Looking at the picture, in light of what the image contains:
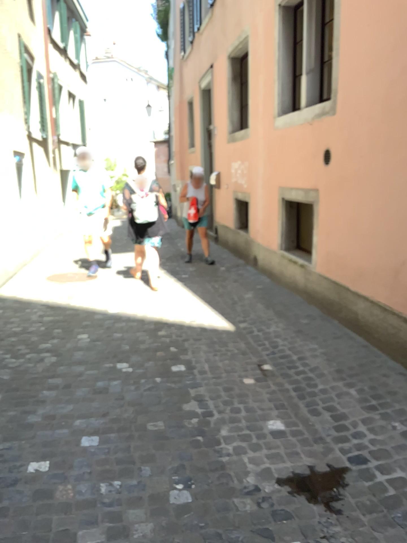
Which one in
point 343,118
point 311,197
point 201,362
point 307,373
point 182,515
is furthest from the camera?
point 311,197

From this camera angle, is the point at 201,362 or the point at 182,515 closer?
the point at 182,515

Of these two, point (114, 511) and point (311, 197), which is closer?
point (114, 511)

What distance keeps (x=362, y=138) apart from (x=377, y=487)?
2544mm

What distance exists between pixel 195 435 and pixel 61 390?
3.28 feet

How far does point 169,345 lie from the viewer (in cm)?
383

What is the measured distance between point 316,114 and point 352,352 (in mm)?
2303

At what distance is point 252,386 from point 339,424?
26.8 inches

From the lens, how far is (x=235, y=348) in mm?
3789

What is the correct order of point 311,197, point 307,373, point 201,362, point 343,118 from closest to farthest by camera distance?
point 307,373 → point 201,362 → point 343,118 → point 311,197

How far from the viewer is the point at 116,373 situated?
3.27 m

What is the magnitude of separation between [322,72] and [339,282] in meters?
2.00

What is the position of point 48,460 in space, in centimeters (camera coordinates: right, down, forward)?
(-76, 93, 224)

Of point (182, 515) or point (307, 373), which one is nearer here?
point (182, 515)

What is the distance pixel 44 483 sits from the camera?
2072mm

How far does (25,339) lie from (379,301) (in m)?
2.87

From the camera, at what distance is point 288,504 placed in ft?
6.58

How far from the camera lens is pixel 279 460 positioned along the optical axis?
7.57 ft

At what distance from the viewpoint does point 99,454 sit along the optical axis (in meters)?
2.30

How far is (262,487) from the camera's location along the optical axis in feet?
6.91

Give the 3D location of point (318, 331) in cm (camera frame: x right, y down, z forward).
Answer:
(99, 53, 399)

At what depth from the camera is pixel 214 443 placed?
2434 millimetres

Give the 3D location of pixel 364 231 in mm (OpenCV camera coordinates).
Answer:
(1265, -305, 3604)
